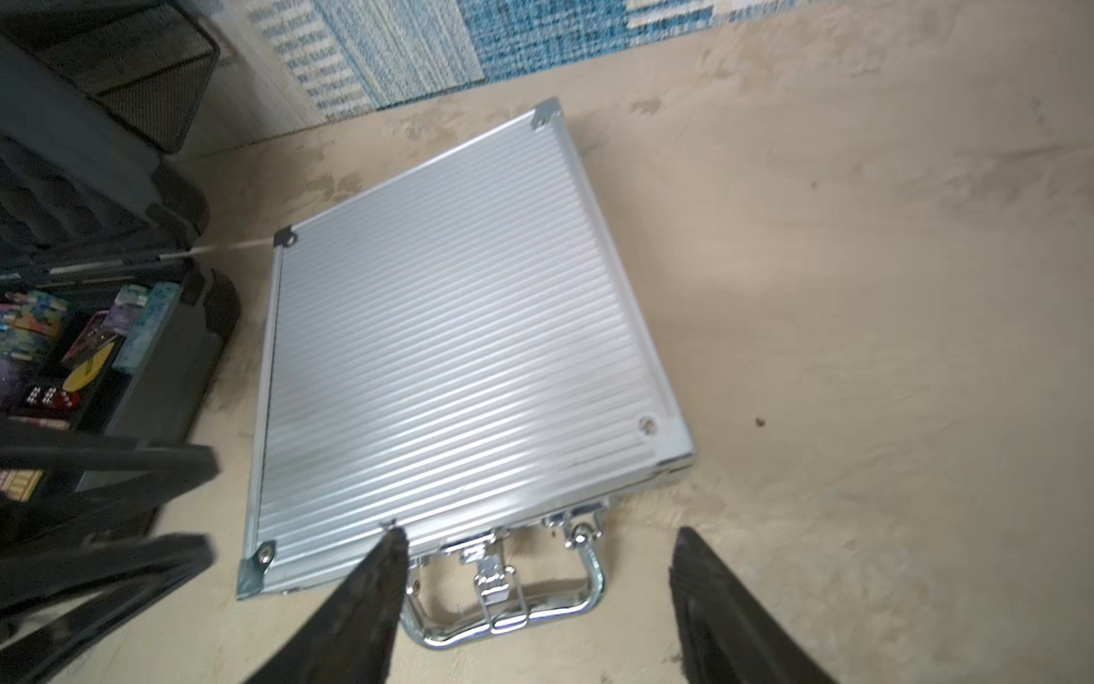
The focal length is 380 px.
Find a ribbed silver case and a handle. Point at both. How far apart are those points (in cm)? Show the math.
Ribbed silver case: pixel (469, 402), depth ~ 17.9 cm
Handle: pixel (507, 616), depth ~ 19.1 cm
Gap across the image ~ 10.3 cm
Depth gap = 19.1 - 17.9 = 1.2 cm
Total distance = sqrt(gap across the image**2 + depth gap**2) = sqrt(10.3**2 + 1.2**2) = 10.4 cm
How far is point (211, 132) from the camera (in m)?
0.471
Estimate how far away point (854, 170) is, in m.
0.231
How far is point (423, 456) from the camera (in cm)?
17.5
